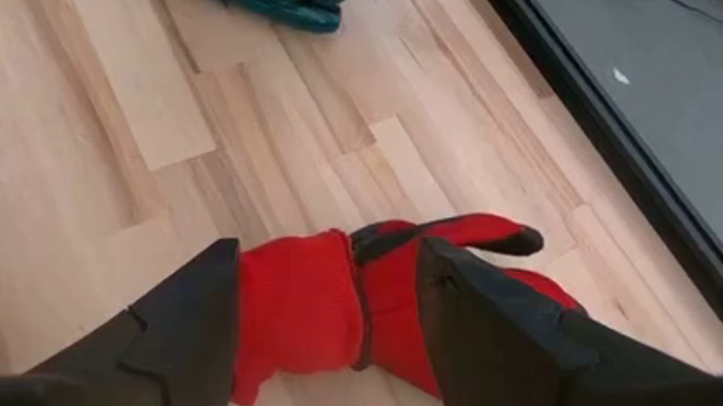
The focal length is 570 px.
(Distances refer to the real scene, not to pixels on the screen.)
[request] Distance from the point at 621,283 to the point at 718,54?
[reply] 198.3 centimeters
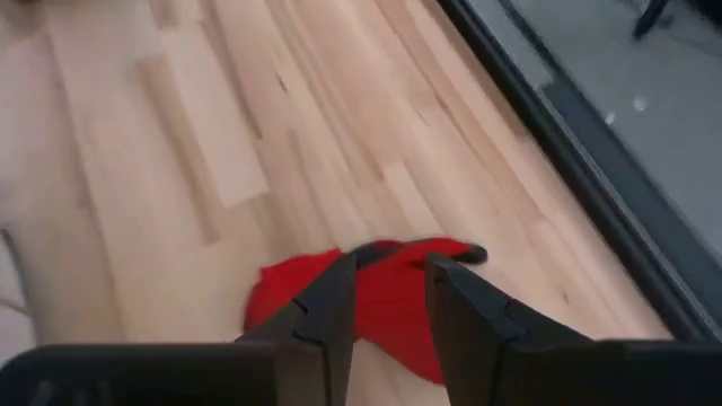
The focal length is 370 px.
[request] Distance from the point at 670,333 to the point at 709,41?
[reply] 207.1 centimeters
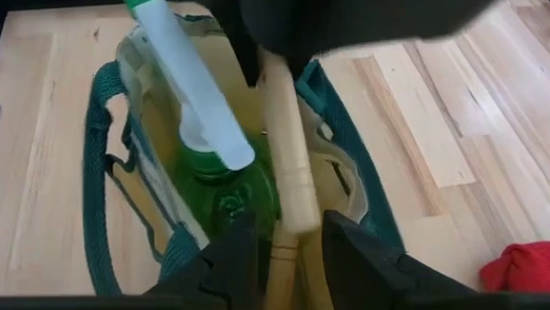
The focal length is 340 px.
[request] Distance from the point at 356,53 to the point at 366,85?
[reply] 5.2 centimeters
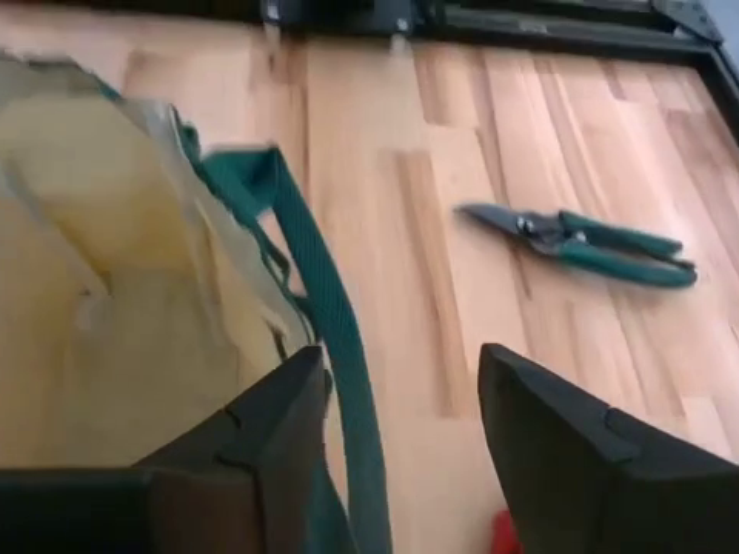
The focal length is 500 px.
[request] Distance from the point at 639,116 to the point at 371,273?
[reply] 30.6 centimeters
